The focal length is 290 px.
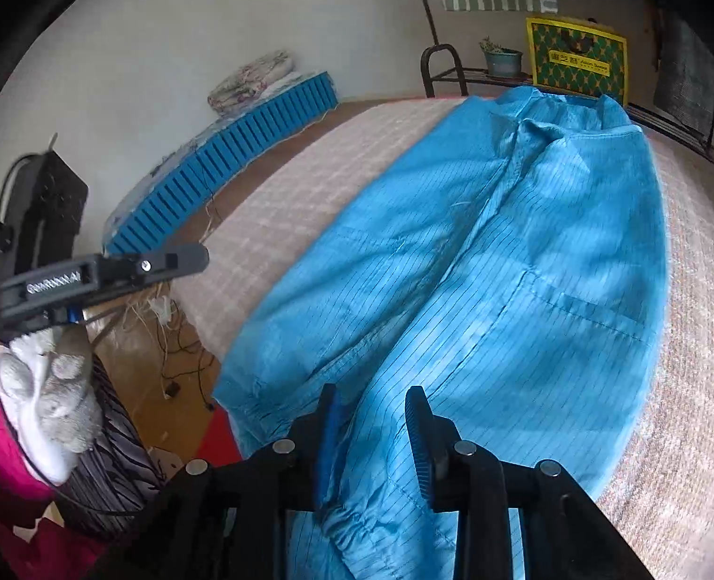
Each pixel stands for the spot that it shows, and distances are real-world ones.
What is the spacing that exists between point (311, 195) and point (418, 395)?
0.35 m

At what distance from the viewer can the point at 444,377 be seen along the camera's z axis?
16.2 cm

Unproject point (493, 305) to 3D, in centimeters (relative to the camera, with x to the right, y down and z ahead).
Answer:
(9.2, 0.9, 18.1)

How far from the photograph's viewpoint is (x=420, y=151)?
12.95 inches

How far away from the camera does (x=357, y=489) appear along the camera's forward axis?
12.6 centimetres

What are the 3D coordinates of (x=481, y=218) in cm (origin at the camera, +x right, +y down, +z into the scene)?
(10.3, -6.2, 22.2)

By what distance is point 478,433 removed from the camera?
0.14 metres

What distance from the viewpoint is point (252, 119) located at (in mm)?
1453

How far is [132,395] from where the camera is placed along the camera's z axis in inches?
29.26

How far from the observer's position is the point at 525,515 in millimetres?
51

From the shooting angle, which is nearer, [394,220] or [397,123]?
[394,220]

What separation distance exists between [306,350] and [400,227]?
13.6 cm

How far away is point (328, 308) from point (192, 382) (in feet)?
2.19

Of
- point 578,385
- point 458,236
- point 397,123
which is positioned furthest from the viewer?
point 397,123

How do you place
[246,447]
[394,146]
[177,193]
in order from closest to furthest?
[246,447] < [394,146] < [177,193]

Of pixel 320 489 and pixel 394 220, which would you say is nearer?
pixel 320 489

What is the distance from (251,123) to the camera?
1.46m

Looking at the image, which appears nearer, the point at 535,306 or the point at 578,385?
the point at 578,385

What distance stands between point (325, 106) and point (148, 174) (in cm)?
143.1

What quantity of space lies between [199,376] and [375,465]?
71.2 centimetres

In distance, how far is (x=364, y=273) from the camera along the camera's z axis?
0.760ft

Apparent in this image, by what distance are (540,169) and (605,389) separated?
22.2cm

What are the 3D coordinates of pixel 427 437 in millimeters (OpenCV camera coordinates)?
(22, 45, 79)
